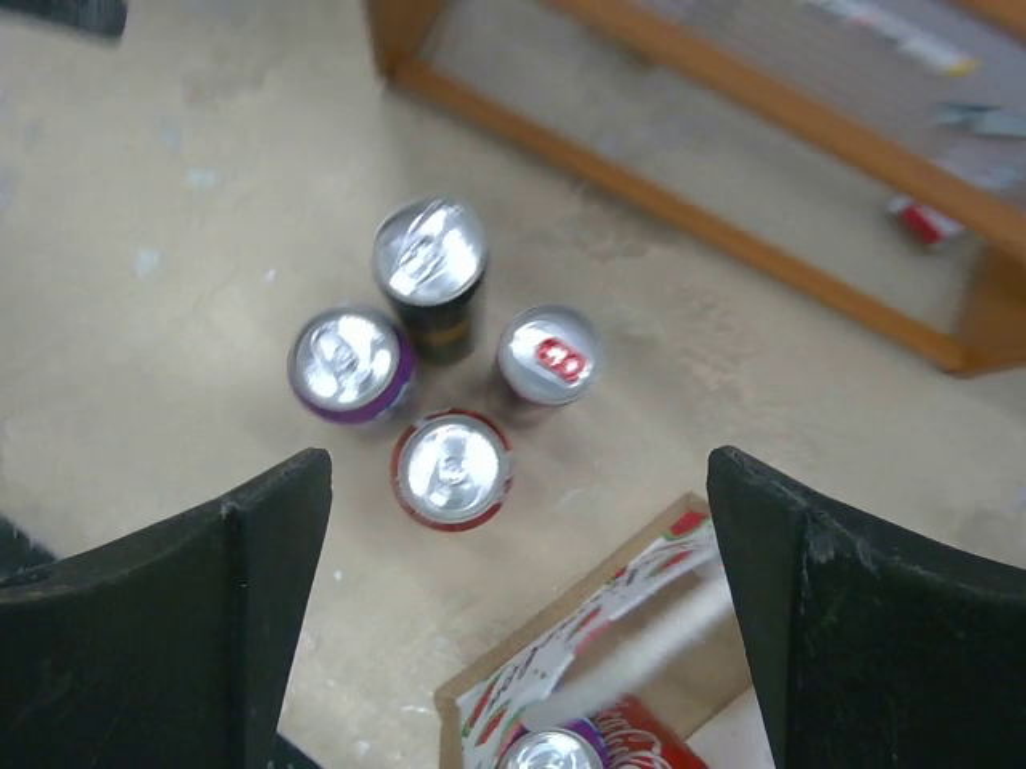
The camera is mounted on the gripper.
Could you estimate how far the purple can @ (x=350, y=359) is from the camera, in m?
0.322 m
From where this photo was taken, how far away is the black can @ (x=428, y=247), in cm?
30.2 cm
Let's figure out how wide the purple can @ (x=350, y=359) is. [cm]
6.4 cm
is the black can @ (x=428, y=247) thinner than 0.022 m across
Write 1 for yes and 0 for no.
0
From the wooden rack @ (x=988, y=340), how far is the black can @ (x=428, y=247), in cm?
40.9 cm
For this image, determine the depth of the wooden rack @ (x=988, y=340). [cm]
44.9 cm
